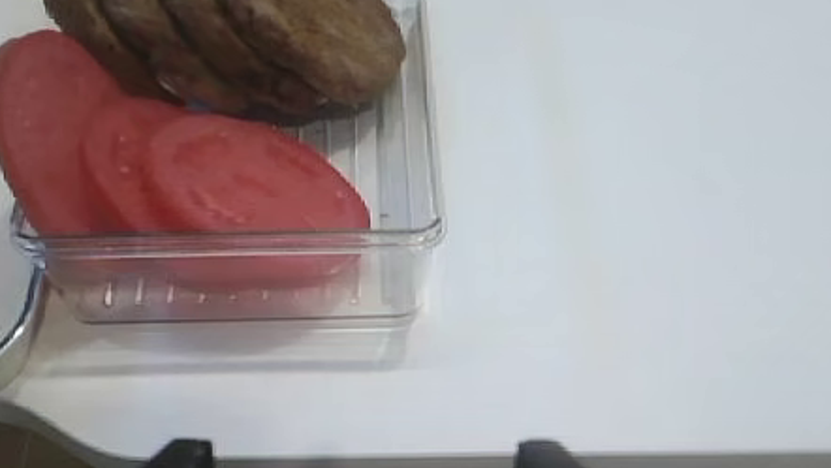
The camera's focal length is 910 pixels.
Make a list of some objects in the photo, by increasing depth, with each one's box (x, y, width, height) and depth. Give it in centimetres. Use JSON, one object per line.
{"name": "red tomato slice", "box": [147, 115, 223, 174], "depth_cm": 30.6}
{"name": "red tomato slice", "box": [83, 98, 103, 133], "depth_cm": 30.8}

